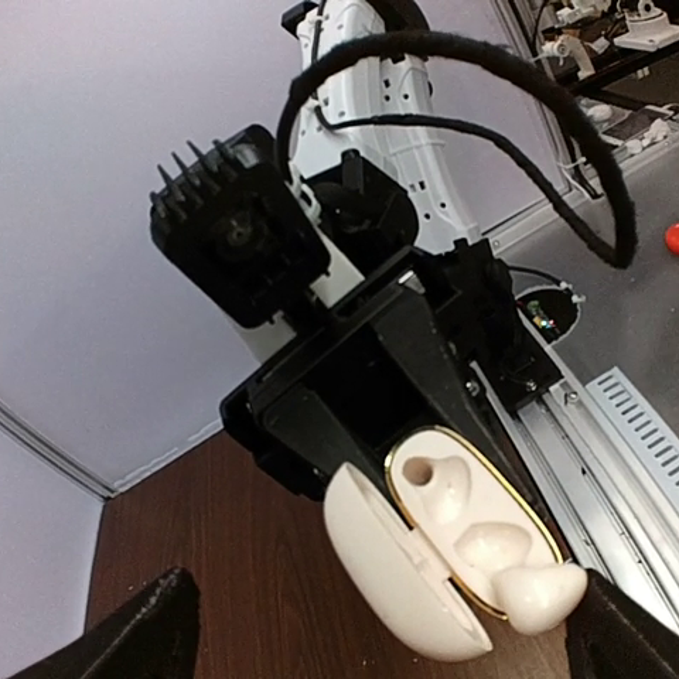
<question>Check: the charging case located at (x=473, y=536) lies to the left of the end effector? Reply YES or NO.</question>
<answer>NO.</answer>
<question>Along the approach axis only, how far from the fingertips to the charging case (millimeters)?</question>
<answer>12</answer>
